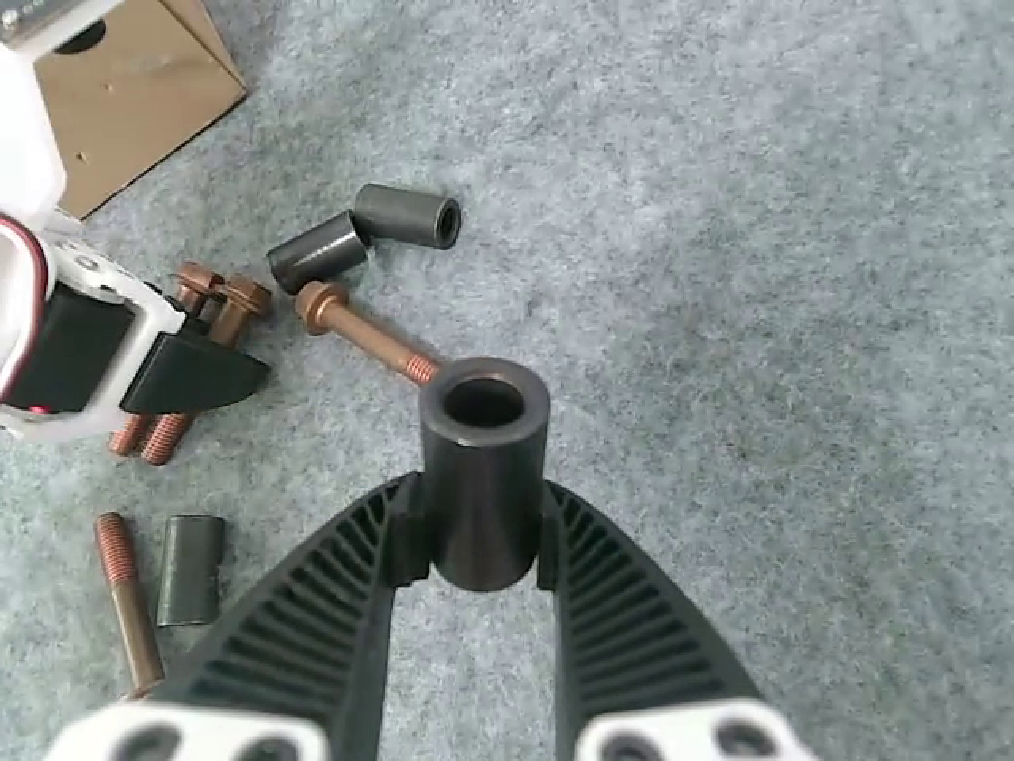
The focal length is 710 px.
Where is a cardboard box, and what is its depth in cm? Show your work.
Position in the image: (129, 99)
Edge pixels: (93, 48), (166, 154)
Apparent span = sqrt((166 - 93)^2 + (154 - 48)^2) = 129 px
True span ≈ 5.2 cm
Distance = focal length * true span / apparent span = 710 * 5.2 / 129 = 28.6 cm
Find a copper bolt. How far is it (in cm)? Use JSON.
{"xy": [322, 302], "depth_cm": 24.7}
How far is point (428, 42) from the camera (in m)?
0.28
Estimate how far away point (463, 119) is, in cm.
26.9
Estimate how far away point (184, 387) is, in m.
0.22
